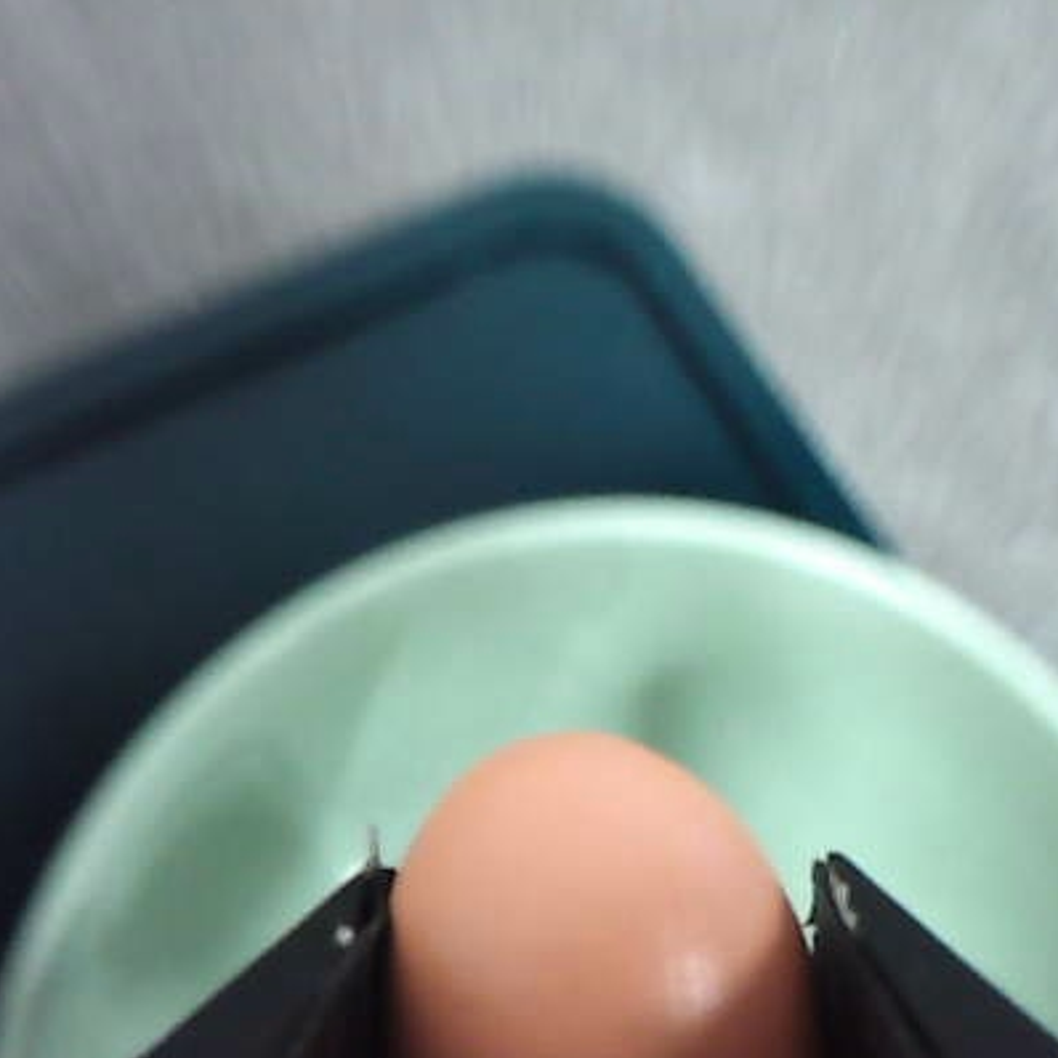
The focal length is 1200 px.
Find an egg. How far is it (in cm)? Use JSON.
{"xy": [607, 1043], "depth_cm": 10.2}
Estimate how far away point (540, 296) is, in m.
0.221
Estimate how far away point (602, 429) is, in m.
0.214
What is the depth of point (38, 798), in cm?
18.2
